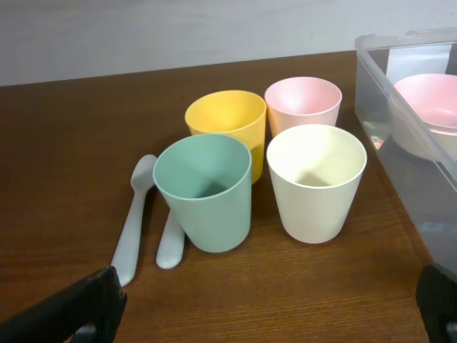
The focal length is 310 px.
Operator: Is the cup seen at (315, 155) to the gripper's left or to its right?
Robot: right
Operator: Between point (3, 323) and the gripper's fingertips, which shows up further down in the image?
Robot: point (3, 323)
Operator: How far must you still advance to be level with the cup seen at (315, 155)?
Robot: 18.5 cm
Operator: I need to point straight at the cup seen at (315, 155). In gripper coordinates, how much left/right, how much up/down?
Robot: 3.8 cm right, then 3.7 cm down
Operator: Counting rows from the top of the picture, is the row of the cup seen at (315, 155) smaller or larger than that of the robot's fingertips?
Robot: smaller
